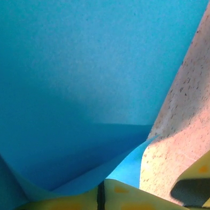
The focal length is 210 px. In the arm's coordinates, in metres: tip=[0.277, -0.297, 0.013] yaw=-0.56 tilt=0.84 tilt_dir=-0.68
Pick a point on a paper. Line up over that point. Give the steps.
Paper: at (77, 80)
Spot straight below the gripper: (95, 183)
Gap right in the picture ≈ -0.007 m
Gap up in the picture ≈ 0.053 m
Picture right, in the arm's axes = (cos(yaw), sin(yaw)) = (cos(-0.56), sin(-0.56)) = (0.847, -0.531)
Picture up, in the arm's axes = (-sin(yaw), cos(yaw)) = (0.531, 0.847)
Move = gap right × picture right + gap up × picture up = -0.007 × (0.847, -0.531) + 0.053 × (0.531, 0.847) = (0.022, 0.049) m
Goal = tip + move = (0.277, -0.297) + (0.022, 0.049) = (0.299, -0.248) m
Distance to move = √(0.022² + 0.049²) = 0.054 m
Already lined up (within 0.02 m)? 0.054 ≥ 0.02, so no
